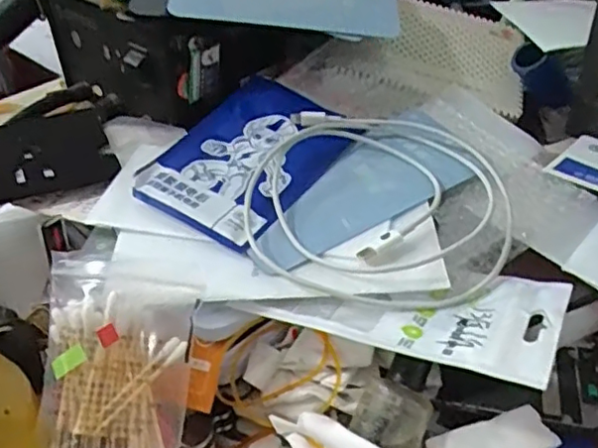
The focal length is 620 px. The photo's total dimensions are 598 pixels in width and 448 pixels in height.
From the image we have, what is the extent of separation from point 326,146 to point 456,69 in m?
0.130

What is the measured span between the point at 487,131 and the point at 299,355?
0.198 metres

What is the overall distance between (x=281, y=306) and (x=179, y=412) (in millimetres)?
67

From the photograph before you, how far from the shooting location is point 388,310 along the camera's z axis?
29.0 centimetres

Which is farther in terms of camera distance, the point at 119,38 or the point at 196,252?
the point at 119,38

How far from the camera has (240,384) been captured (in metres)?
0.319

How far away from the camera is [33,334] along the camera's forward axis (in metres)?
0.328

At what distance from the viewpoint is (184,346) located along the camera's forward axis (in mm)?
282

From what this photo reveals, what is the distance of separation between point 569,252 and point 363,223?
11.0 centimetres

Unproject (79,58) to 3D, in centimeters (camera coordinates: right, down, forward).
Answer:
(-20.6, -15.5, 57.8)

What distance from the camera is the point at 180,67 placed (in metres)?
0.444

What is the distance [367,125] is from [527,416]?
8.02 inches

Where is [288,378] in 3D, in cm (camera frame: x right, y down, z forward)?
(-0.6, 7.9, 31.4)

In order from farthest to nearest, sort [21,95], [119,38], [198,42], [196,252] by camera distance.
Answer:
[21,95] > [119,38] > [198,42] > [196,252]

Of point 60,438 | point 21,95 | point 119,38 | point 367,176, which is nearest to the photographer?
point 60,438

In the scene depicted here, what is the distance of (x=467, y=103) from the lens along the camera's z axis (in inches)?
16.77

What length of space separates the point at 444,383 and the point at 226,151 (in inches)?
7.28

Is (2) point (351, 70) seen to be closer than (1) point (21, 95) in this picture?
Yes

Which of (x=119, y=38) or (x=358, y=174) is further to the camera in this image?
(x=119, y=38)

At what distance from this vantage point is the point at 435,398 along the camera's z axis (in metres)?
0.304

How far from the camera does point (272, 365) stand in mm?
314

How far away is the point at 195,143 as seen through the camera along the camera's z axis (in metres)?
0.382

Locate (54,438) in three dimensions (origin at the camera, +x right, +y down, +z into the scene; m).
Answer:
(-0.109, 0.096, 0.275)
